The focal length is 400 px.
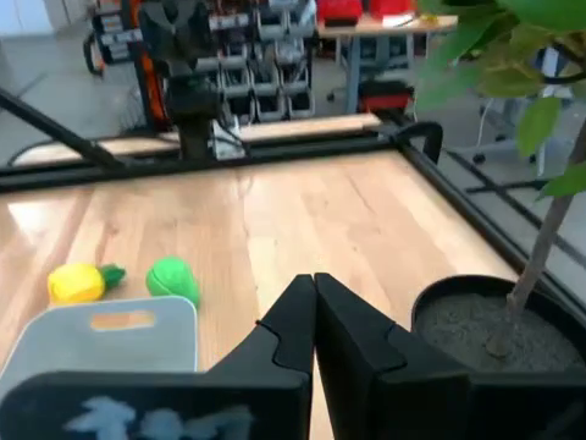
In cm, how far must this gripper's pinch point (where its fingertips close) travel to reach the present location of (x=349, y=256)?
38.0

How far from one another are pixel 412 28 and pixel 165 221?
6.356 feet

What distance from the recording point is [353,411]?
0.228 ft

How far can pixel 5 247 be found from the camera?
1.654ft

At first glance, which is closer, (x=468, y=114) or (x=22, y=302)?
(x=22, y=302)

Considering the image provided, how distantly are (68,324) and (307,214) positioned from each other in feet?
1.084

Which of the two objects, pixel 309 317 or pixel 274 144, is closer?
pixel 309 317

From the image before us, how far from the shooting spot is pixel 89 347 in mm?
338

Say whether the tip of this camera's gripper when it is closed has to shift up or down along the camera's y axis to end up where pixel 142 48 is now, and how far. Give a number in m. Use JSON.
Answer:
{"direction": "up", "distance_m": 0.219}

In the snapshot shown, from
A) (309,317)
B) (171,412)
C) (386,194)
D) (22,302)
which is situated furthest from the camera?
(386,194)

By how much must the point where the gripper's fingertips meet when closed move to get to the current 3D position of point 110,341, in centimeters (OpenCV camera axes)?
(-16.6, 8.8, 22.9)

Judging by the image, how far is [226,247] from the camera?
19.69 inches

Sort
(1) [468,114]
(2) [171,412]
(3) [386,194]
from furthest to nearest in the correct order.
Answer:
(1) [468,114] → (3) [386,194] → (2) [171,412]

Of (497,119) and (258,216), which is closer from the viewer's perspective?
(258,216)

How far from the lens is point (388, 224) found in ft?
1.761

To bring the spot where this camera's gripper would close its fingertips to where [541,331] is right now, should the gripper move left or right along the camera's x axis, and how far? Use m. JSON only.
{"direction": "right", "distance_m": 0.171}

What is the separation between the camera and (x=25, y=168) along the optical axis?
2.106 feet

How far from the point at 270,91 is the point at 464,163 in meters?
1.159

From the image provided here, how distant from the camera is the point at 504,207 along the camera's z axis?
76.47 inches

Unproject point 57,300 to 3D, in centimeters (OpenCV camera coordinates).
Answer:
(-24.4, 8.3, 39.5)

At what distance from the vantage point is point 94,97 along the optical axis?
9.776ft

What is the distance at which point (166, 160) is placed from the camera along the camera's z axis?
659 mm

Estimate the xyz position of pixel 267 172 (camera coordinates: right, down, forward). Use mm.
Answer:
(-42, -78, 658)

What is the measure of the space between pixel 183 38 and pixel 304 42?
1718mm

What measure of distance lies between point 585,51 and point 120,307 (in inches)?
13.08

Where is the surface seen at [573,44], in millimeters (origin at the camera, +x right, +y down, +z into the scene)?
(103, -65, 151)

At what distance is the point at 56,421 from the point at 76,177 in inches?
27.01
